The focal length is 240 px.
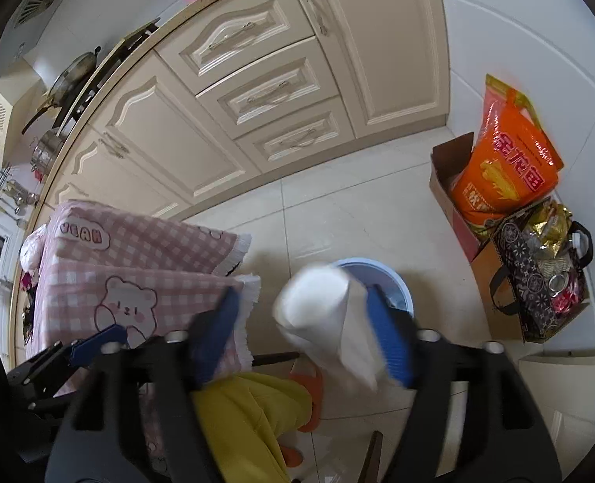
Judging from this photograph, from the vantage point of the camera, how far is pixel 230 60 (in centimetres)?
51.1

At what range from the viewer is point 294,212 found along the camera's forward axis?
3.092ft

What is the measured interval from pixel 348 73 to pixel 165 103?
1.925ft

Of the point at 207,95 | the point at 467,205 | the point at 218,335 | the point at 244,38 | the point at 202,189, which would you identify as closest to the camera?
the point at 218,335

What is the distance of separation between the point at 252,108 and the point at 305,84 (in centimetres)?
18.6

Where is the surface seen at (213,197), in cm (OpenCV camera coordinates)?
(-39.9, -20.5, 107.6)

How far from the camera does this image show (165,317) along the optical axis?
24.1cm

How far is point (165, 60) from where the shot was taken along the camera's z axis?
458mm

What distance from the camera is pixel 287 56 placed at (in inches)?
20.67

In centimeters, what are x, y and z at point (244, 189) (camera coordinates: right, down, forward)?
(-24.1, -23.5, 105.4)

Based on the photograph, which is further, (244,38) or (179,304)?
(244,38)

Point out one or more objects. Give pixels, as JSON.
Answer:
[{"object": "yellow trouser leg", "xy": [247, 424]}, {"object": "cardboard box", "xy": [441, 175]}, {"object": "orange slipper", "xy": [313, 393]}, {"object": "orange bag", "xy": [508, 163]}, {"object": "crumpled white tissue", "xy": [328, 315]}]

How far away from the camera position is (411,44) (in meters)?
0.476

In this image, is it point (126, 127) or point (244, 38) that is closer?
point (244, 38)

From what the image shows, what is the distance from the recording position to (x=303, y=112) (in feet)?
2.350

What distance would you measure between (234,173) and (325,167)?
37.7cm

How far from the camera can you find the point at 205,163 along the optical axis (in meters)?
0.870

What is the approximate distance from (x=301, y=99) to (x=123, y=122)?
63.1 centimetres
